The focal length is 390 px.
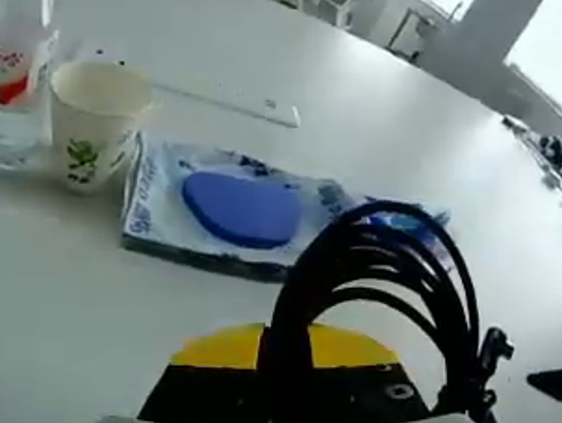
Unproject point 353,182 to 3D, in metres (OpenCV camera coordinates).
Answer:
(0.086, -0.033, 0.461)

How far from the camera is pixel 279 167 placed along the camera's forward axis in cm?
41.2

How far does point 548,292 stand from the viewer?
0.508 metres

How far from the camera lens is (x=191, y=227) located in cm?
29.6

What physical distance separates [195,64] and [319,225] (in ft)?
0.933

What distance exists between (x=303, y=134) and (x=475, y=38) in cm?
281.9

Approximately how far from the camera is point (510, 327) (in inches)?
15.82

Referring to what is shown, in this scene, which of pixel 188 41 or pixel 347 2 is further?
pixel 347 2

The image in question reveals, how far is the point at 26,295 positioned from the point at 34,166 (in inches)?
4.44

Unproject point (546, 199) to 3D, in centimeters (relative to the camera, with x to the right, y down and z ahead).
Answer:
(69.9, -0.7, 86.7)

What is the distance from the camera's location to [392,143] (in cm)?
59.8

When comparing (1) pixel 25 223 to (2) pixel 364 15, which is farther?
(2) pixel 364 15

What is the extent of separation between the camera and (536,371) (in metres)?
0.362

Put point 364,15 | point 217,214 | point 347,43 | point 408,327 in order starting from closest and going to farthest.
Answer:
point 217,214 < point 408,327 < point 347,43 < point 364,15

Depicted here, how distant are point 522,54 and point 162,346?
290.2cm

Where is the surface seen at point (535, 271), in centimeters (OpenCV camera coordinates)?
(40.6, 11.2, 53.4)

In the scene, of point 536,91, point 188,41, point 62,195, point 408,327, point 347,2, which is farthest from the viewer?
point 347,2

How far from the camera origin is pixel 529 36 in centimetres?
214.9

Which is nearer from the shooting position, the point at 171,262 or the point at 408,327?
the point at 171,262

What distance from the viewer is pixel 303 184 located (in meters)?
0.392

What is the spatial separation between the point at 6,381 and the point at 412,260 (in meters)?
0.212

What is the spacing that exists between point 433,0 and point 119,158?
12.274 ft

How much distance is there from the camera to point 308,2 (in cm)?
256.9
